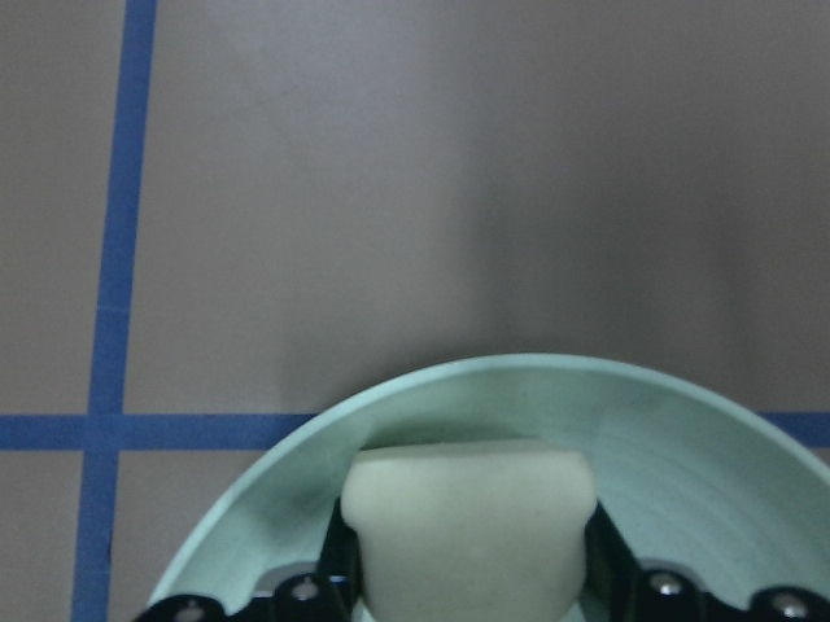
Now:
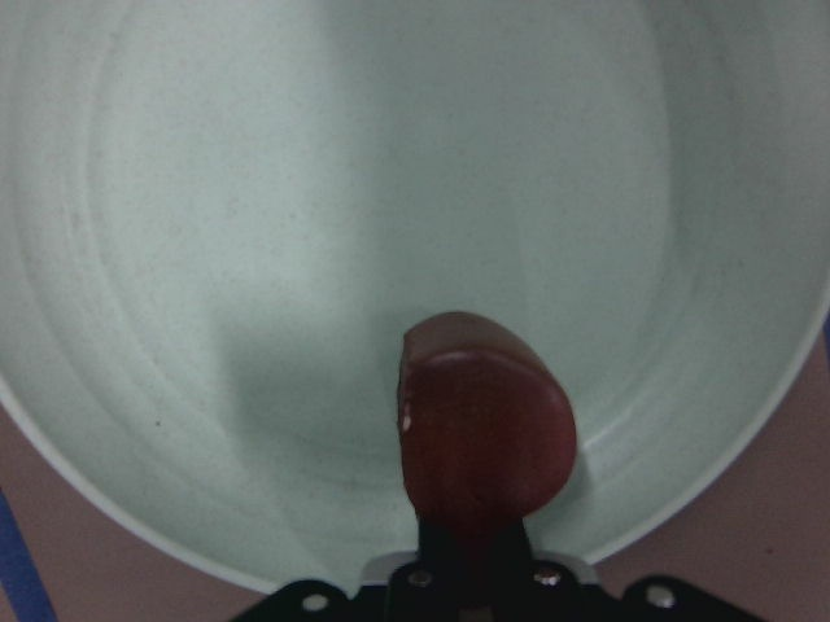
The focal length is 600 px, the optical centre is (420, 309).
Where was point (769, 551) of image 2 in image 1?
out of view
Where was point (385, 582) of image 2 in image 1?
on the gripper
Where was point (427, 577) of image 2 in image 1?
on the gripper
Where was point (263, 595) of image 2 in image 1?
on the gripper
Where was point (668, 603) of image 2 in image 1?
on the gripper
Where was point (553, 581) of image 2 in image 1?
on the gripper
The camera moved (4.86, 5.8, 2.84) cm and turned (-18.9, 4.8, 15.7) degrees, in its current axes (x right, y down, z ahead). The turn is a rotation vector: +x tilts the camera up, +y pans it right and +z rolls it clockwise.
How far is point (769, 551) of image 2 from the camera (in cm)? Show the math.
Match in image 1: out of view, so can't triangulate
Estimated depth ≈ 18.2 cm
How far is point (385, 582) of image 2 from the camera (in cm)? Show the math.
Match in image 1: it moves with the camera, so can't triangulate
Estimated depth ≈ 11.3 cm
